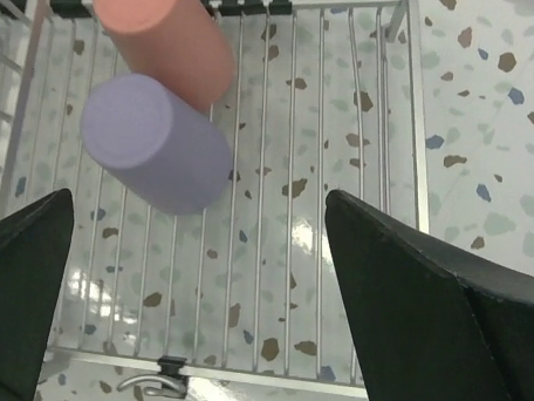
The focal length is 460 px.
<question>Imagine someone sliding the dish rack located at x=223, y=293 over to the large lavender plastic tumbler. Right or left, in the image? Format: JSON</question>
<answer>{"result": "left"}</answer>
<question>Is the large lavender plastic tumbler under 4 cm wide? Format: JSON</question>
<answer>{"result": false}</answer>
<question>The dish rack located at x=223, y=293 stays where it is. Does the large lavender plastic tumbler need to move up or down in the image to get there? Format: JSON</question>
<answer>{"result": "down"}</answer>
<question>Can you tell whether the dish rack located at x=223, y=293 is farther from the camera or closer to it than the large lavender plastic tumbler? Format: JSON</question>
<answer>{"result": "farther"}</answer>
